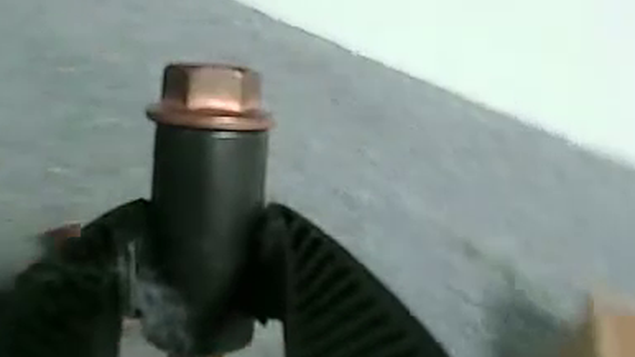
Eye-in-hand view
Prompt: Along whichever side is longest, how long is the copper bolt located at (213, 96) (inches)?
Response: around 0.6 in

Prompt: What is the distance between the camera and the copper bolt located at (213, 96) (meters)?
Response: around 0.119 m

